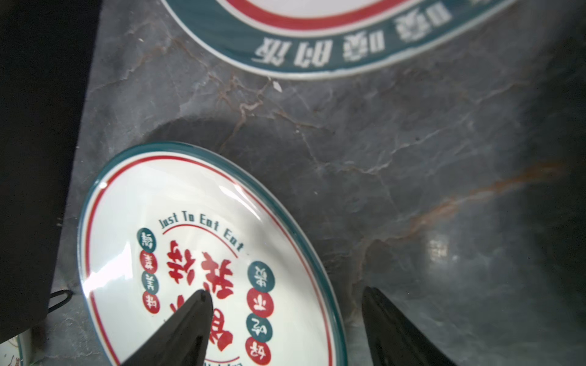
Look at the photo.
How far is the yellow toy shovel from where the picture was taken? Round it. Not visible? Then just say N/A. N/A
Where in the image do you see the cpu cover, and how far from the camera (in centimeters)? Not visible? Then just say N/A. N/A
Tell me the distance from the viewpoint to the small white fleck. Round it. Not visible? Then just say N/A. 11 cm
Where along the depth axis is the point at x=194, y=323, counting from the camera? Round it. 8 cm
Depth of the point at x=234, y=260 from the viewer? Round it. 14 cm
